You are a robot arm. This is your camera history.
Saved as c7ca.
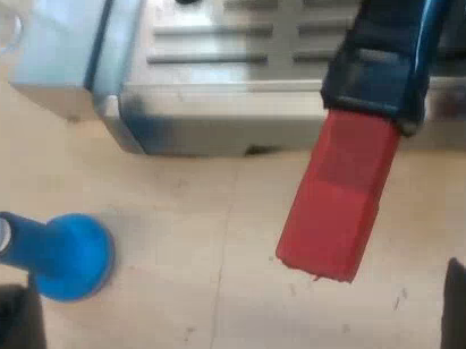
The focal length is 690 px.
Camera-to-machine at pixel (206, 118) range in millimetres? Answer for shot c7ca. 338 mm
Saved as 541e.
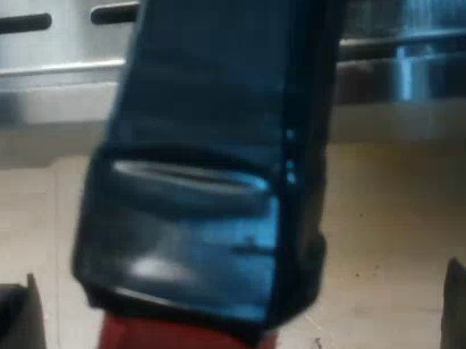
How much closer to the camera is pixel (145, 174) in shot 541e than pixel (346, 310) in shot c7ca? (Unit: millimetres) 253 mm
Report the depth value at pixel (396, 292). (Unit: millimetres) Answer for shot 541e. 219 mm
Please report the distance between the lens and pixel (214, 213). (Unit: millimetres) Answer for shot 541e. 76 mm
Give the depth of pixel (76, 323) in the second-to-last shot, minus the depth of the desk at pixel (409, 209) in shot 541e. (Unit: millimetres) 169 mm
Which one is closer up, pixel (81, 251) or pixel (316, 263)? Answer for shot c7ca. pixel (316, 263)
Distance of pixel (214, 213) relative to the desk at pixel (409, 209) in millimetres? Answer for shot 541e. 155 mm
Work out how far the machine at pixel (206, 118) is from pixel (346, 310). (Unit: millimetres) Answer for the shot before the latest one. 115 mm
